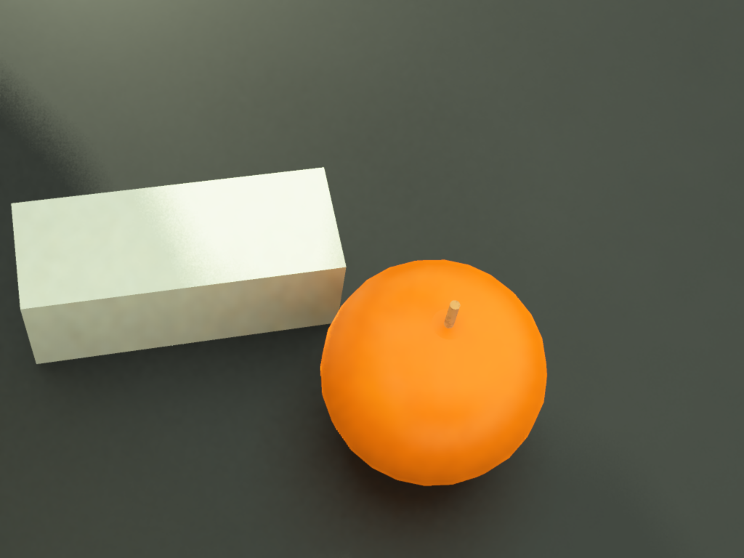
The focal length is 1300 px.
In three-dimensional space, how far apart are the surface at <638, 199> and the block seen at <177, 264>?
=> 154 mm
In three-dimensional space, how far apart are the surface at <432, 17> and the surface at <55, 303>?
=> 175 mm
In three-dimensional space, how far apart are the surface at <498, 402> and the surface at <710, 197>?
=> 136 mm
